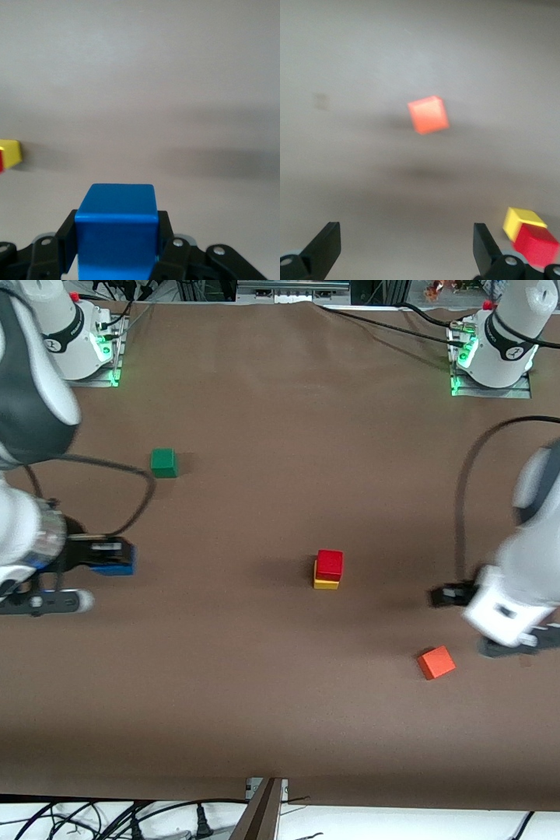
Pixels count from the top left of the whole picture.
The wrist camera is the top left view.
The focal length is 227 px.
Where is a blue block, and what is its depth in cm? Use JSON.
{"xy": [117, 227], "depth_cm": 13.1}
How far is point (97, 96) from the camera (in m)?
0.441
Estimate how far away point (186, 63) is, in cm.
39.7
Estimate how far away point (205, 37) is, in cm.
38.0
